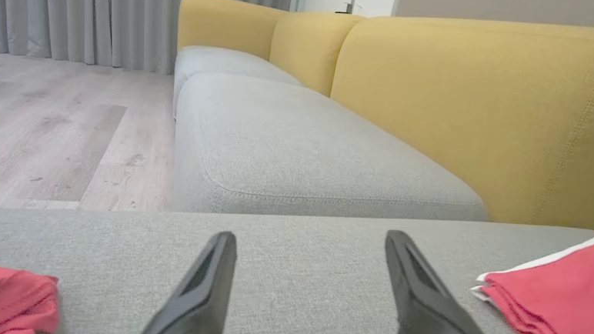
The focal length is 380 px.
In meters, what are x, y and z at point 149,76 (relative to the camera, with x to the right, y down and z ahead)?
(-1.169, -0.712, 3.144)

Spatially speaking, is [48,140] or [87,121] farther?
[87,121]

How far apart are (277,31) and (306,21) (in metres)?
0.548

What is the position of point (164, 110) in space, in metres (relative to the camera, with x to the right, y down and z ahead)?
(-0.754, -0.317, 2.232)

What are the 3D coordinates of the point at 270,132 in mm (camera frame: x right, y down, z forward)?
(-51, -66, 763)

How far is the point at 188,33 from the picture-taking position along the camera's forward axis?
264.5 cm

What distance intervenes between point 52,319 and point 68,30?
357.6cm

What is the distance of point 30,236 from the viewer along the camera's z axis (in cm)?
29.8

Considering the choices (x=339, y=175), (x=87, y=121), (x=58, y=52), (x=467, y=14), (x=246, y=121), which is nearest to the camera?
(x=339, y=175)

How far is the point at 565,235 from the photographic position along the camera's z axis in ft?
1.660

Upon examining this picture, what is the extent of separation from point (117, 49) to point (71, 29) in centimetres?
34.9

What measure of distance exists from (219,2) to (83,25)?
4.182 ft

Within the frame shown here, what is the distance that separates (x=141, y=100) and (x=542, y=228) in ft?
7.590

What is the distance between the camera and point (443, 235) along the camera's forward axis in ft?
1.367

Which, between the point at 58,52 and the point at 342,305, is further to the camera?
the point at 58,52

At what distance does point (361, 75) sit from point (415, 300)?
4.611 ft

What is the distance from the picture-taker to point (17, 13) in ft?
9.807

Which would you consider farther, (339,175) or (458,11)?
(458,11)

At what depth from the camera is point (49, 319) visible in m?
0.176

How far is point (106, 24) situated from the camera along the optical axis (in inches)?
126.25

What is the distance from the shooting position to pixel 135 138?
170.6 cm

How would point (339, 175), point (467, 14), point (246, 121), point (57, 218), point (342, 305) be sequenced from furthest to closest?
point (467, 14), point (246, 121), point (339, 175), point (57, 218), point (342, 305)

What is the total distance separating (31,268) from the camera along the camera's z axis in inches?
10.09
